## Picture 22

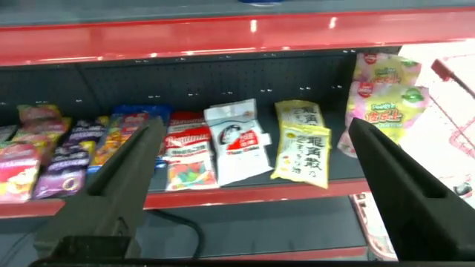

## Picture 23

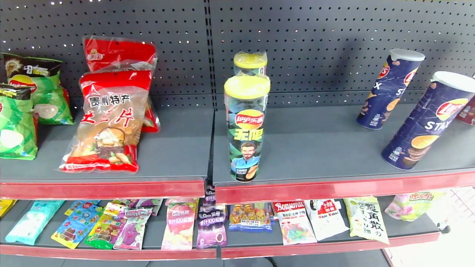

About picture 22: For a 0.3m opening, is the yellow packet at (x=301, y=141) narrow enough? Yep.
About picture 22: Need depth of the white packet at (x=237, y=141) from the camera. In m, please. Roughly 0.638m from the viewpoint.
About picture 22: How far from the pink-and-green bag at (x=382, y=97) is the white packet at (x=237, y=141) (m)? It's about 0.356m.
